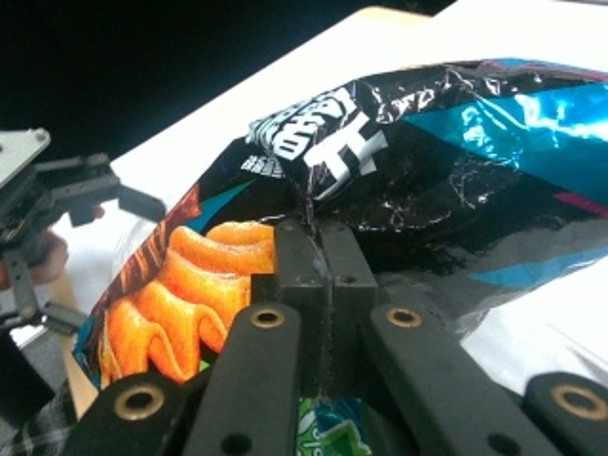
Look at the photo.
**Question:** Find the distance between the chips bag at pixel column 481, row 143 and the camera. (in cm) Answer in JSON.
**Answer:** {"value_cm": 9.8}

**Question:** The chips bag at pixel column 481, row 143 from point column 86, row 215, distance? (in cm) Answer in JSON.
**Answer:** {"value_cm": 29.3}

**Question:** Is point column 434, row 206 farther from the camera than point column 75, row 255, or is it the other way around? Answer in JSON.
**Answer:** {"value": "point column 75, row 255"}

